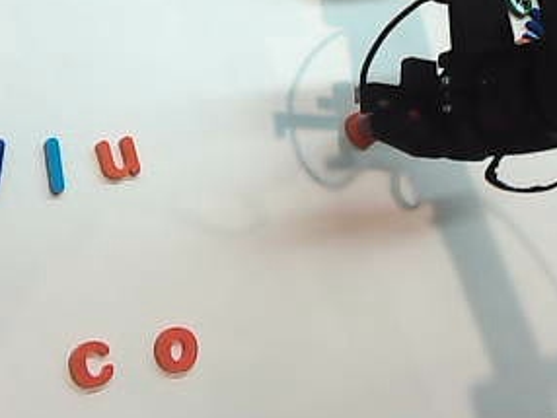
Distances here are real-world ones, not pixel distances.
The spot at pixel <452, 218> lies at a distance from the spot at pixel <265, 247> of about 0.154 m.
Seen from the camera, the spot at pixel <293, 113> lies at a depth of 0.587 m.
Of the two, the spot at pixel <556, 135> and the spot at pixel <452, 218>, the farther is the spot at pixel <452, 218>.
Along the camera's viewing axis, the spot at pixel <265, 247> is 0.552 m out.
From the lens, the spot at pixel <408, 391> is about 0.575 m away.
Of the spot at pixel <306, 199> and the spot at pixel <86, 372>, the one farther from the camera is the spot at pixel <306, 199>.
